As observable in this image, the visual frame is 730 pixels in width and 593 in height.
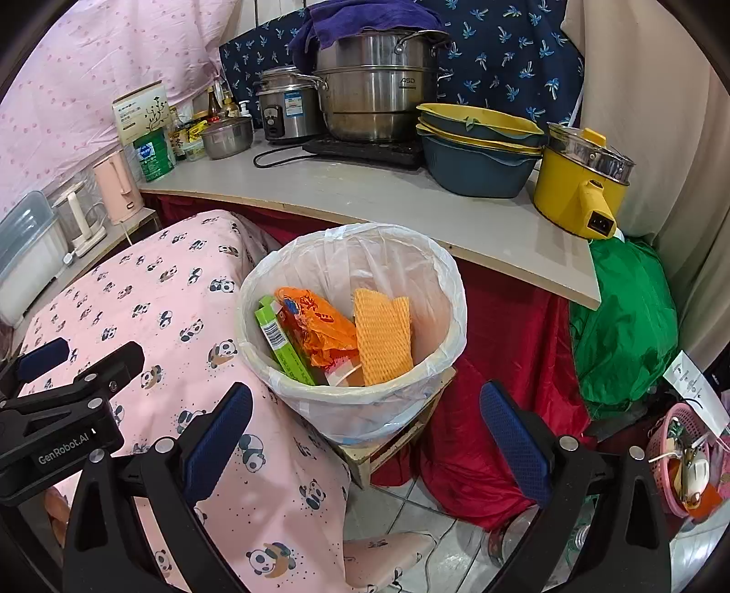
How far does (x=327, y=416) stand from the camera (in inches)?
10.22

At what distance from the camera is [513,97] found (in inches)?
19.75

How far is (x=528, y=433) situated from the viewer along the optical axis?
71 mm

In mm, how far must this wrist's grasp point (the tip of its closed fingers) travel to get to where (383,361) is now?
194

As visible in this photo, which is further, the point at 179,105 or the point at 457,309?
the point at 179,105

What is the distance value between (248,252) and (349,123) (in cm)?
34.1

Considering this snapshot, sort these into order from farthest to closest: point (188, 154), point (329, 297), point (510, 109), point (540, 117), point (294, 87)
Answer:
point (188, 154), point (294, 87), point (510, 109), point (540, 117), point (329, 297)

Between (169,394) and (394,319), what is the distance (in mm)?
276

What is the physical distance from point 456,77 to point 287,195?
2.190 feet

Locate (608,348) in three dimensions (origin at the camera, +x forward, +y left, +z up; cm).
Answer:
(40.4, -48.0, -8.3)

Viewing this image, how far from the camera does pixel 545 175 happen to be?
37.1 centimetres

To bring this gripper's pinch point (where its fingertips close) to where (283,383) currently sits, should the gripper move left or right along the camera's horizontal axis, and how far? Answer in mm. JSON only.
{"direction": "left", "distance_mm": 72}

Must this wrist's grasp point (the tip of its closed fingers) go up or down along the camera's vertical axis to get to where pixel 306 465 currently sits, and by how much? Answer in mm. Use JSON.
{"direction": "down", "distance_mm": 110}

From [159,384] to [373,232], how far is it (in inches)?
12.86

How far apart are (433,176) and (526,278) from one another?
0.290 m

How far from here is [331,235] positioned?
1.242 feet

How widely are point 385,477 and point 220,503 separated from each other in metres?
0.748

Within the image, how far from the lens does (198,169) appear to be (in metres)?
0.709

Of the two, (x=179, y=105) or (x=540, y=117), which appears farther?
(x=179, y=105)

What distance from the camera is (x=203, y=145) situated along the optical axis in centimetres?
77.2

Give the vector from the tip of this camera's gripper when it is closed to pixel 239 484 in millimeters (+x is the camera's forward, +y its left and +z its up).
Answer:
(46, 102, -105)

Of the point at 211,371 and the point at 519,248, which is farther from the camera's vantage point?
the point at 519,248

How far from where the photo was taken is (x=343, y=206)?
0.415m

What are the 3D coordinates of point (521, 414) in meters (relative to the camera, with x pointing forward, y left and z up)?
(0.079, -0.052, -0.036)

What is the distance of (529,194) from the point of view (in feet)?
1.547

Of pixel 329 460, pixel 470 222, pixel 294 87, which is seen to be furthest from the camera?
pixel 294 87

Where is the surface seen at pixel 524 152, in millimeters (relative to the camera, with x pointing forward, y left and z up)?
(348, -250, 245)
